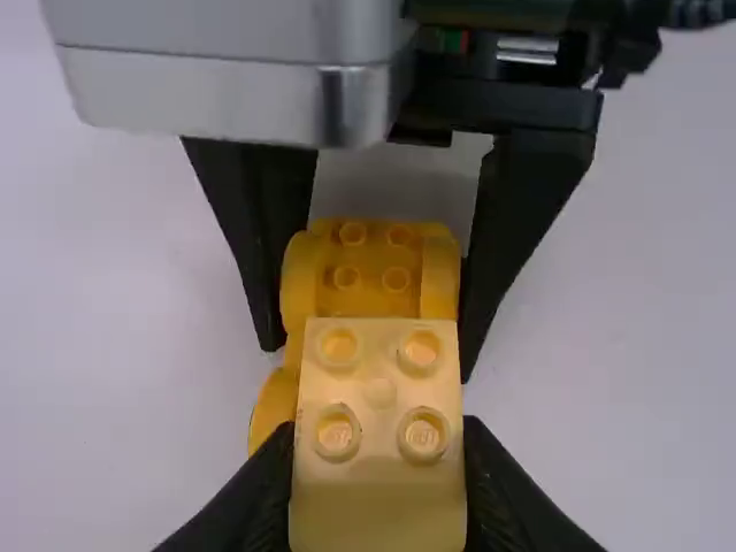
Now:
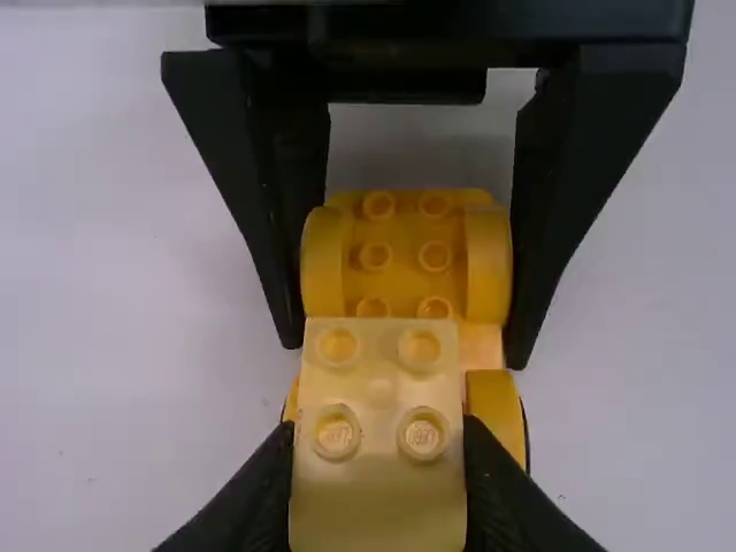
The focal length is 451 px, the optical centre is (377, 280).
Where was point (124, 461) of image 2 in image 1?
[142, 458]
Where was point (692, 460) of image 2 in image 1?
[641, 472]
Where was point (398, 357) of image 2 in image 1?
moved
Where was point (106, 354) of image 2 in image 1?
[128, 361]
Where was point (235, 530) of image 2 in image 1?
on the gripper
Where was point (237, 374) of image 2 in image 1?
[245, 383]
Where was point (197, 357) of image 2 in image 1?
[209, 366]
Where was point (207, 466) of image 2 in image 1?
[216, 464]
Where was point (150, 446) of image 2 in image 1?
[165, 445]
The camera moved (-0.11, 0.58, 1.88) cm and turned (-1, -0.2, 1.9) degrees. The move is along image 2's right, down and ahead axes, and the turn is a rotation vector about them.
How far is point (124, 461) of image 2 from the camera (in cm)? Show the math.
Same point in image 1: (142, 458)
Lens distortion: small
With the camera's turn undone = (142, 458) rotated by (1, 0.2, -1.9) degrees = (151, 456)
Parallax in x = 151 − 124 = 27 px
Pixels from centre = 151 − 377 = -226 px
Depth = (focal length × move right − pixels from centre × move ahead) / parallax = (451 × (-0.11) − (-226) × 1.88) / 27 = (-49.61 − (-424.88)) / 27 = 375.27 / 27 = 13.9 cm
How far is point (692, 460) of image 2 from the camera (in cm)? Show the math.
Same point in image 1: (641, 472)
Lens distortion: small
With the camera's turn undone = (641, 472) rotated by (1, 0.2, -1.9) degrees = (647, 454)
Parallax in x = 647 − 692 = -45 px
Pixels from centre = 647 − 377 = 270 px
Depth = (focal length × move right − pixels from centre × move ahead) / parallax = (451 × (-0.11) − 270 × 1.88) / (-45) = (-49.61 − 507.6) / (-45) = -557.21 / (-45) = 12.4 cm
